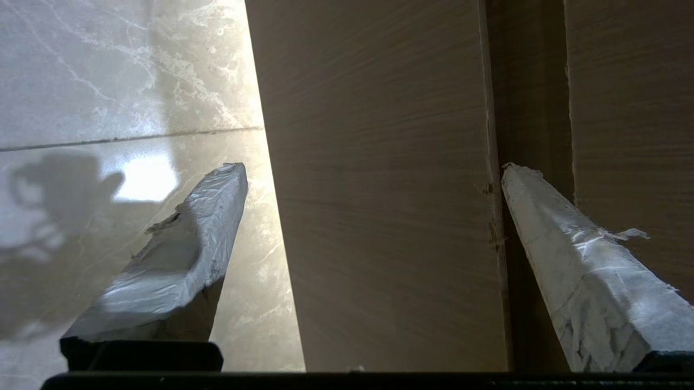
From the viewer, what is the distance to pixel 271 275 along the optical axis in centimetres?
53.2

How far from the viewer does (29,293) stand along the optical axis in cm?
38.8

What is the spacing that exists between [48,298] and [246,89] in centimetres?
34.6

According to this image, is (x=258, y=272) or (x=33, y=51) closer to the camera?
(x=33, y=51)

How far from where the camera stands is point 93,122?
0.407 meters

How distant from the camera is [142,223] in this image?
17.45 inches

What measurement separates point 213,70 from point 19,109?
21.0 cm

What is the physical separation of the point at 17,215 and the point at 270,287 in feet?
1.019

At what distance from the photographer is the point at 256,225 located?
51.8cm

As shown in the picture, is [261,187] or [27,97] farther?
[261,187]

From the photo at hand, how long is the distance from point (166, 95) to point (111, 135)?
3.17 inches

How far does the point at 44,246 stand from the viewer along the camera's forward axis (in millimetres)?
393

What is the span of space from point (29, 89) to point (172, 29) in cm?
16.6

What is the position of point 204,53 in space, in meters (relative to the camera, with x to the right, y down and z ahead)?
(-0.190, -0.188, 0.458)

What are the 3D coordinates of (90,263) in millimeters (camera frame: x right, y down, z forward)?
(-309, 79, 416)

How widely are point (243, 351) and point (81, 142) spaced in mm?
349

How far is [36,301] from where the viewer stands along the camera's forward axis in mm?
391

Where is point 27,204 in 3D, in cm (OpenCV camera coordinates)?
(-35.5, 0.8, 38.4)

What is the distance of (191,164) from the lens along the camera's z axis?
1.534 feet

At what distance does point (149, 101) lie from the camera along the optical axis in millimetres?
434
